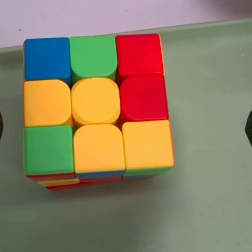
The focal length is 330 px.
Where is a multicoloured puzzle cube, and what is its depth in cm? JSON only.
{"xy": [96, 108], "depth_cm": 12.5}
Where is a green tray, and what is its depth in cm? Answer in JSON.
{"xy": [222, 175], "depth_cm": 17.5}
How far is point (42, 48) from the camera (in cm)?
13.0
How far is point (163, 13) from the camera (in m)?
0.202
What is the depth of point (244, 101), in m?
0.186
